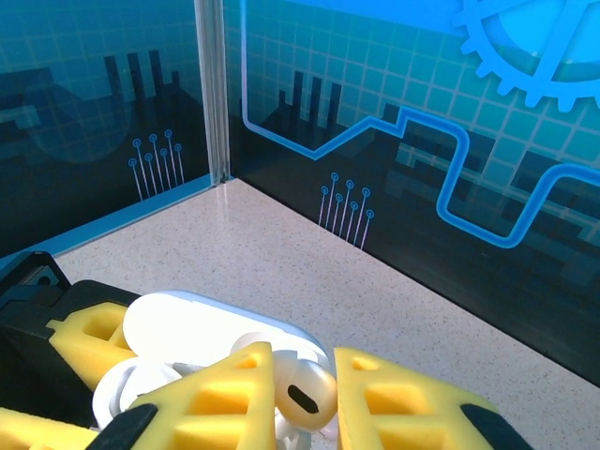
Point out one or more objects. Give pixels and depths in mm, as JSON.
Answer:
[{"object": "white earbud", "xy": [309, 398], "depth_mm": 82}]

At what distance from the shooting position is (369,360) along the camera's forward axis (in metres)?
0.08

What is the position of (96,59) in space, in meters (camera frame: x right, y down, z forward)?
(-0.357, -0.295, 0.632)

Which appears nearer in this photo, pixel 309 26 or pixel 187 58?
pixel 309 26

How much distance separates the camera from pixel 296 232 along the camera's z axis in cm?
77.3

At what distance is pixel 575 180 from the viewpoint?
454mm

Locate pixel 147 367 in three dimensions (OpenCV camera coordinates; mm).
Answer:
(-41, 37, 97)

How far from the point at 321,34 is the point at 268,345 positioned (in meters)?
0.63

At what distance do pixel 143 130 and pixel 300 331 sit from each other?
30.24 inches

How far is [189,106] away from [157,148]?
118mm

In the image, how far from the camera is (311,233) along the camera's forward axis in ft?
2.53

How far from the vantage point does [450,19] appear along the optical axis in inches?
18.67

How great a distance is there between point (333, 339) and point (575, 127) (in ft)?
1.39

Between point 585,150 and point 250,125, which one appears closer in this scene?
point 585,150

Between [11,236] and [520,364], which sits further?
[11,236]

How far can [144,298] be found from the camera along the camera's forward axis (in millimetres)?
101

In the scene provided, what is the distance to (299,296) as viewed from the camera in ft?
2.07

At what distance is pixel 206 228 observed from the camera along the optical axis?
0.76 metres
